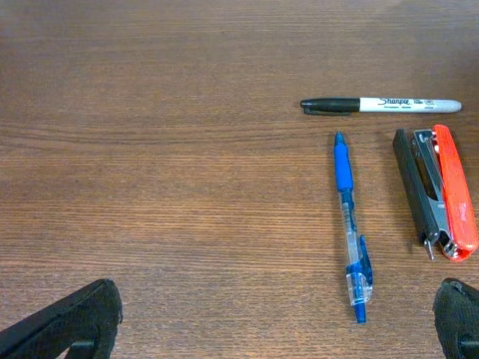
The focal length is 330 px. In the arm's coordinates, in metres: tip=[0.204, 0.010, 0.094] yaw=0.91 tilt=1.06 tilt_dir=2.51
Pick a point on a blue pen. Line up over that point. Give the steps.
Blue pen: pixel (358, 268)
Spot straight below the gripper: (288, 347)
Offset right in the picture: about 0.044 m
Offset up in the picture: about 0.043 m
Picture right, in the arm's axes = (cos(yaw), sin(yaw)) = (cos(0.91), sin(0.91)) = (0.614, 0.790)
Picture up, in the arm's axes = (-sin(yaw), cos(yaw)) = (-0.790, 0.614)
Move = offset right * picture right + offset up * picture up = 0.044 * (0.614, 0.790) + 0.043 * (-0.790, 0.614) = (-0.007, 0.061) m
New position = tip + move = (0.204, 0.010) + (-0.007, 0.061) = (0.197, 0.071) m
Length of the move = sqrt((-0.007)^2 + 0.061^2) = 0.061 m
Lined up to begin with (within 0.02 m)? 0.061 >= 0.02, so no
